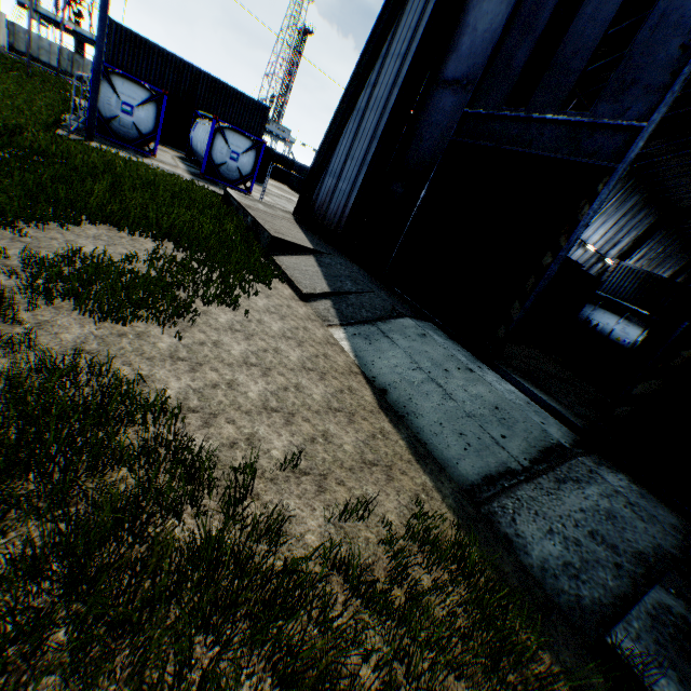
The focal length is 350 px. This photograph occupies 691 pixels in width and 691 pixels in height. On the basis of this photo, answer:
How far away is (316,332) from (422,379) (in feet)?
7.75

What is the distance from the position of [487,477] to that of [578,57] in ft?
28.2

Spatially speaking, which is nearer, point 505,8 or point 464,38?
point 505,8

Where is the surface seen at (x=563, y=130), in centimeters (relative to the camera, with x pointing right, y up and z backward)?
(454, 449, -720)

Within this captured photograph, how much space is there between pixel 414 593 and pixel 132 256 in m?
6.81

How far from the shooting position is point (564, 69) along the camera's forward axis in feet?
24.0

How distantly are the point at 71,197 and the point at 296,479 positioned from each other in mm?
7635

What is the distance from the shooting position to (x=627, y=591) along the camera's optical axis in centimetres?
382

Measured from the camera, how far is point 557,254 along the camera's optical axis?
23.2ft

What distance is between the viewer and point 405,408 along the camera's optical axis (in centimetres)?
581

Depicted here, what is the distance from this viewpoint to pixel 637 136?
6.16m

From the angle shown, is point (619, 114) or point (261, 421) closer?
point (261, 421)

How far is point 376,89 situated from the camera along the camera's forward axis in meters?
12.9

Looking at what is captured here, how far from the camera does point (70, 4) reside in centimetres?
5634

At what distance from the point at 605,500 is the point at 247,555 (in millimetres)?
4984

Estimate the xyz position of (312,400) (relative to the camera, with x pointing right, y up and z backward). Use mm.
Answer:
(-476, -788, -4996)

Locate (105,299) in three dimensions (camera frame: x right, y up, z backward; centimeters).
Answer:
(-339, 65, -488)

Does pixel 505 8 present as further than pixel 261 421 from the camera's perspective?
Yes

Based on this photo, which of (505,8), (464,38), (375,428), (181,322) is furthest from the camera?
(464,38)

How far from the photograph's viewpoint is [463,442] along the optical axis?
17.6ft

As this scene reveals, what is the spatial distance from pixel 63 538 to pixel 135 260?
226 inches

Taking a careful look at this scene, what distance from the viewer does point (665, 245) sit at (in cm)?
3256

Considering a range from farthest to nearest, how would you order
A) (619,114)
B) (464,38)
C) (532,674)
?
(464,38) → (619,114) → (532,674)
